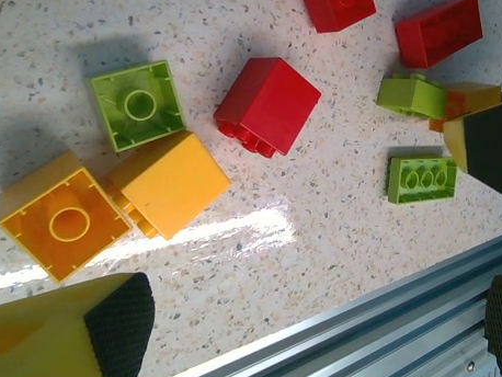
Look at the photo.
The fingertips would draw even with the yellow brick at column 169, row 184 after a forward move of 8.4 cm.
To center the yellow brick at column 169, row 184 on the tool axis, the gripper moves 6.4 cm left and 2.7 cm down.
